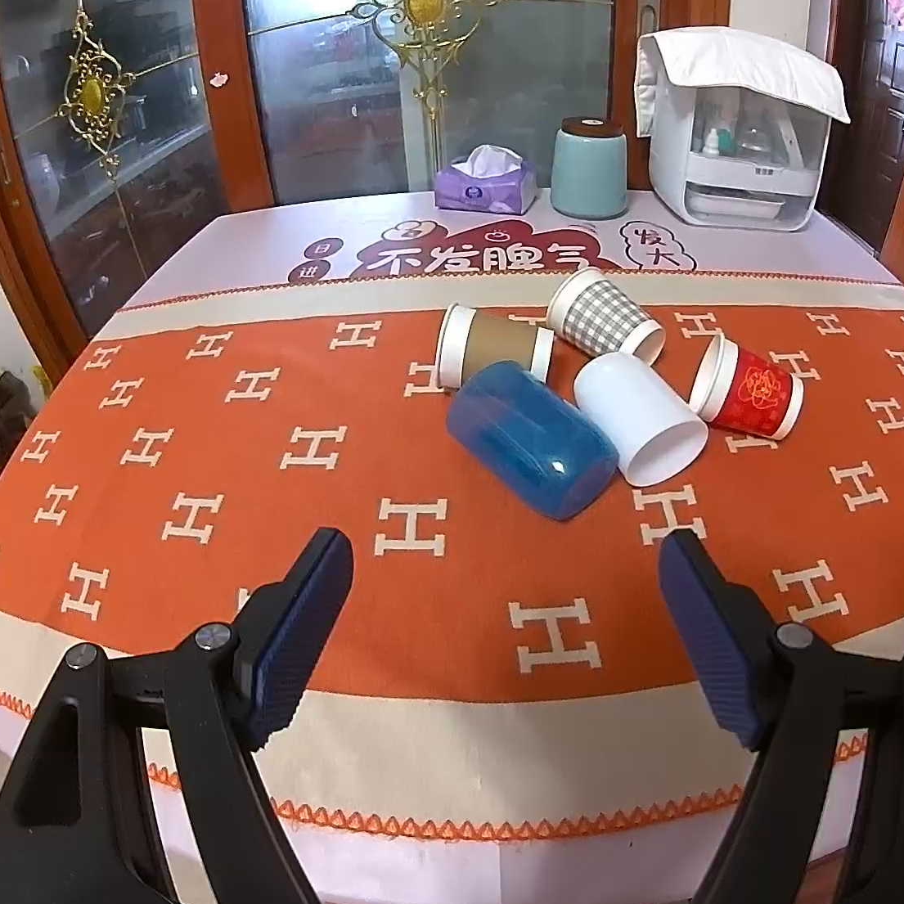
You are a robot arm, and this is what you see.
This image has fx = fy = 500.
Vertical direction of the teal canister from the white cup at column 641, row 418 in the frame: up
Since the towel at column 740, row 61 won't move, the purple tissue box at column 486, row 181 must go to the right in the image to meet it.
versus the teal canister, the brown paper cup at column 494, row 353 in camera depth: closer
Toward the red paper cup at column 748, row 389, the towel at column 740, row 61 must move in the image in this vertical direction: down.
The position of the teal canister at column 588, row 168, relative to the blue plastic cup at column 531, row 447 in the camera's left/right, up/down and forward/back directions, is 3.7 inches right, 13.5 inches up and 12.8 inches forward.
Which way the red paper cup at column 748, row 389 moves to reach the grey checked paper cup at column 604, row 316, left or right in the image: left.
